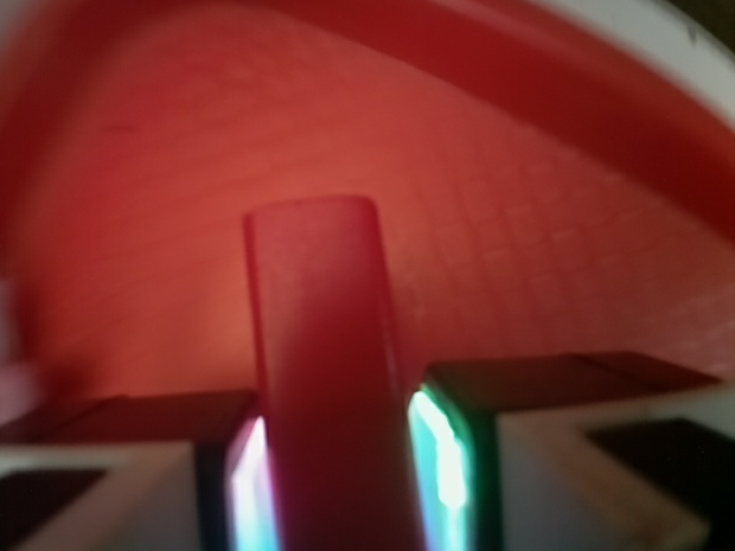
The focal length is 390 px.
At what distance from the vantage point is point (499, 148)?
0.318 feet

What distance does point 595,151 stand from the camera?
0.319 feet

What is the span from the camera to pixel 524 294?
0.09 meters

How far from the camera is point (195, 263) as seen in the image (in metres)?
0.09

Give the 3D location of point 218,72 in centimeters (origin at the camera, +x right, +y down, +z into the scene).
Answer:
(-3.9, -5.4, 9.9)

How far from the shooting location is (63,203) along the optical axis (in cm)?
9.4

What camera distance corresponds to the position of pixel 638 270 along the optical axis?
0.09 meters

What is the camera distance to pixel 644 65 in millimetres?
101

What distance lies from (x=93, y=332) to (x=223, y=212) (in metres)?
0.04

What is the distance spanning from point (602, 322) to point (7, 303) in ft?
0.49

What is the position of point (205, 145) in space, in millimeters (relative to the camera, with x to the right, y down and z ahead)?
(-41, -33, 97)

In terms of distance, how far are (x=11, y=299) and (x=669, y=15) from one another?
0.20 m

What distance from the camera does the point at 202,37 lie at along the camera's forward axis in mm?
100

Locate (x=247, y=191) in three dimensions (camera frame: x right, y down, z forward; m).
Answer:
(-0.030, -0.021, 0.096)

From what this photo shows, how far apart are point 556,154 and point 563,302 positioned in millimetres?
36

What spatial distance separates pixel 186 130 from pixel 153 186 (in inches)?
0.66

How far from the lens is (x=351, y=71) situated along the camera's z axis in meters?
0.10
